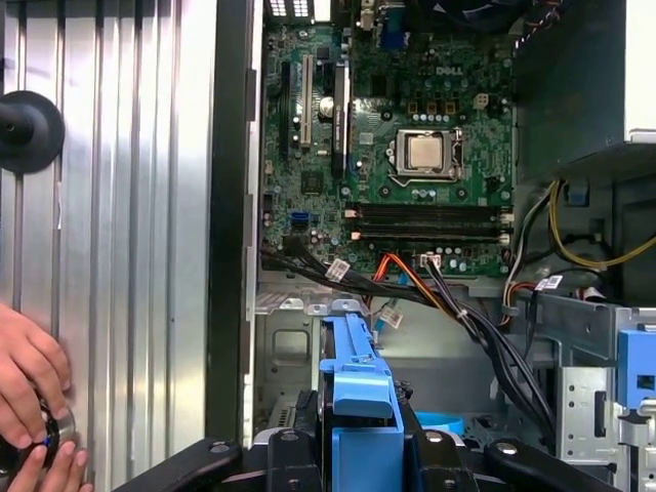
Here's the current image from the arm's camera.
Subtracting the depth of the disk at pixel (358,374) from that of the surface at (65,97) gives 0.290 m.
The surface at (637,286) lies at roughly 0.372 m from the camera.
Measured from the camera, the farther of the surface at (533,65) and the surface at (579,86) is the surface at (533,65).
Measured point to point, the disk at pixel (358,374) and the surface at (107,181) are 0.388 m apart.
The camera is separated from the surface at (332,226) by 0.396 m.
